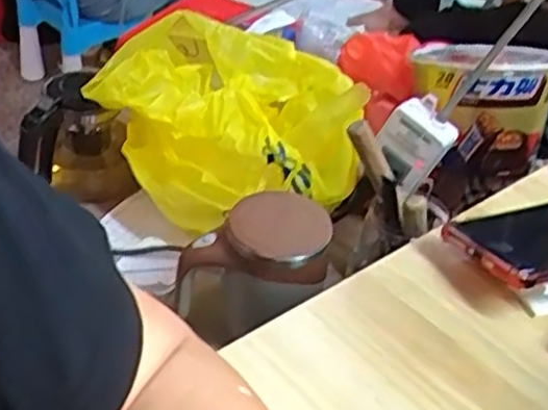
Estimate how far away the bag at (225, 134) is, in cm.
75.4
